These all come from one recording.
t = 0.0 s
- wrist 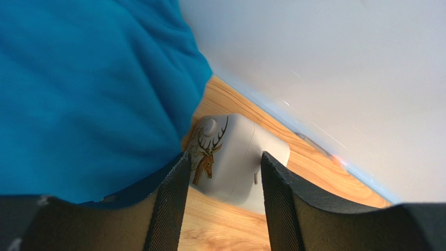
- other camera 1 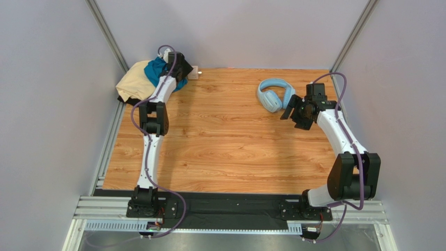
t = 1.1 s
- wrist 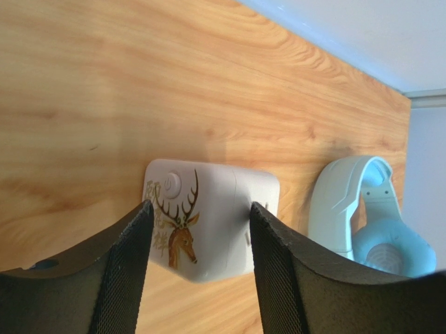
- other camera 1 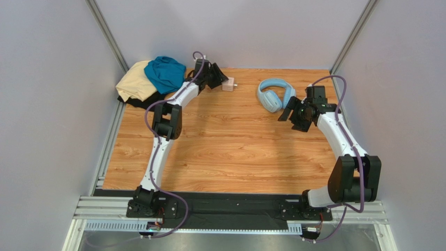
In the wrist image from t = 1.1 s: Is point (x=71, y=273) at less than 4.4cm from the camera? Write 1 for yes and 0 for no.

0

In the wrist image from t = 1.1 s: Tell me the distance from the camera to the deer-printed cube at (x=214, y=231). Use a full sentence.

The deer-printed cube at (x=214, y=231) sits 13.3cm from the camera.

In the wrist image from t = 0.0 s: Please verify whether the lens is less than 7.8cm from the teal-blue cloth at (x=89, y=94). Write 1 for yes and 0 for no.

0

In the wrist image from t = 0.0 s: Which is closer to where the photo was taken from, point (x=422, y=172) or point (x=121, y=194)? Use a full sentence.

Between point (x=121, y=194) and point (x=422, y=172), the nearer to the camera turns out to be point (x=121, y=194).

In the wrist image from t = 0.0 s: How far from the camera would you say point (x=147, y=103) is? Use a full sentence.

Relative to the camera, point (x=147, y=103) sits at a depth of 11.4cm.

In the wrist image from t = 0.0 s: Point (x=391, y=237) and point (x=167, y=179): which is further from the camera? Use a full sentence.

Checking point (x=391, y=237) against point (x=167, y=179), the farther from the camera turns out to be point (x=167, y=179).

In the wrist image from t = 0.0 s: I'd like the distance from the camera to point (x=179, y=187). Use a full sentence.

Point (x=179, y=187) has a depth from the camera of 11.2cm.

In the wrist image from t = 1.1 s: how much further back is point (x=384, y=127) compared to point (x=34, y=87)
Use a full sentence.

The front-to-back separation from point (x=34, y=87) back to point (x=384, y=127) is 36.2cm.

